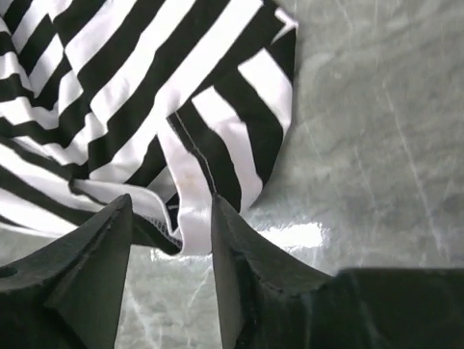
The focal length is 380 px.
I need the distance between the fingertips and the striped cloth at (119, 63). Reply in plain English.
Straight-line range from the fingertips to the striped cloth: 15.0 centimeters.

